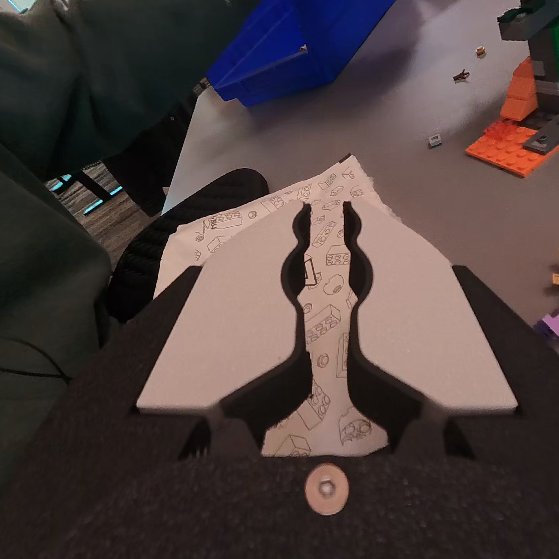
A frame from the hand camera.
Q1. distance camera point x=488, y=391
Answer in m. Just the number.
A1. 0.065

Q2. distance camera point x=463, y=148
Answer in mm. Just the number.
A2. 230

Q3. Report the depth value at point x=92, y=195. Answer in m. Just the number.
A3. 4.024

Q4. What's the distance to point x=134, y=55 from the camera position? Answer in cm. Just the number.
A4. 36.1

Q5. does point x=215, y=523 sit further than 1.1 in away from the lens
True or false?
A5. True

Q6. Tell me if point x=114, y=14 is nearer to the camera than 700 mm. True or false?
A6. True

